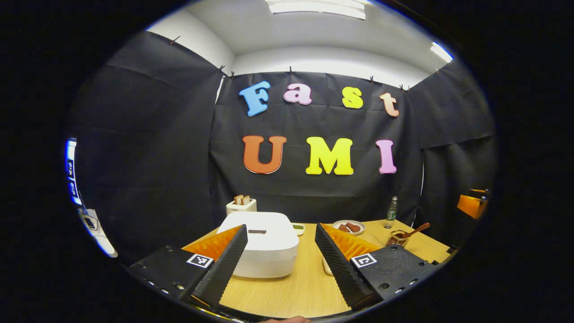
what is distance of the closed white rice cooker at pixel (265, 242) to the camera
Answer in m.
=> 0.306
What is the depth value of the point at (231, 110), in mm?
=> 1020
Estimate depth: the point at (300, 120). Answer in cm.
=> 101.2
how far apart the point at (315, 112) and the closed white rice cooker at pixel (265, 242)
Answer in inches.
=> 39.4
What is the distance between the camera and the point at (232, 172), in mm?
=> 982
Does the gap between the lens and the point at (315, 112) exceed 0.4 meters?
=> yep
